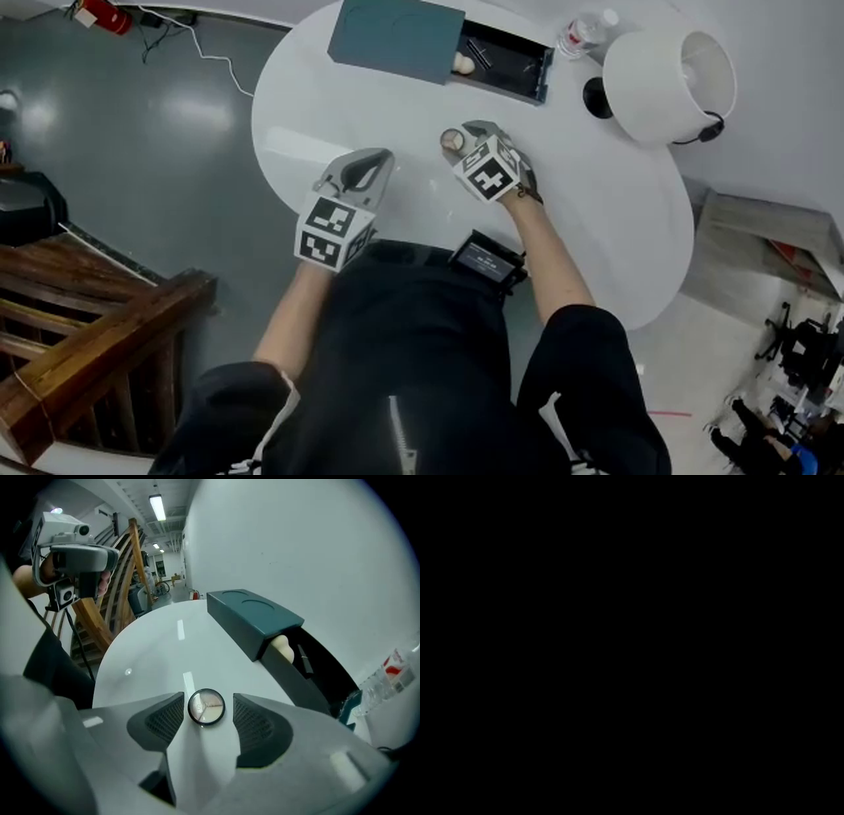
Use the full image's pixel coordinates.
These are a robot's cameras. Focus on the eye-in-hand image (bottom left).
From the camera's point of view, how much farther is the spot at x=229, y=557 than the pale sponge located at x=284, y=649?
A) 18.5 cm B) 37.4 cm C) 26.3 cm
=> B
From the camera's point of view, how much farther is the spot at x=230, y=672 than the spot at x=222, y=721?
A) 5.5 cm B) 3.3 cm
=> A
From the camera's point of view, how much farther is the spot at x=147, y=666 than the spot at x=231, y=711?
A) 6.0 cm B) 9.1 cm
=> A
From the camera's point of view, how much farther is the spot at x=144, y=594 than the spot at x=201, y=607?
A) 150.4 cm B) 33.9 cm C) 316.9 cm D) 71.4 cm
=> A
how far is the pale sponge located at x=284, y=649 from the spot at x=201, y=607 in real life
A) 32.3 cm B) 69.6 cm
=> A
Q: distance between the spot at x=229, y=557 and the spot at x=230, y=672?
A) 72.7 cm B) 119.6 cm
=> A
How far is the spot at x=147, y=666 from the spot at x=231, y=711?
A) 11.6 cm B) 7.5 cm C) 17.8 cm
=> C
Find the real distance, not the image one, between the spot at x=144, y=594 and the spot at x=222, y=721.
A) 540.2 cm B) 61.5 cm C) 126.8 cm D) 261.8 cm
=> D
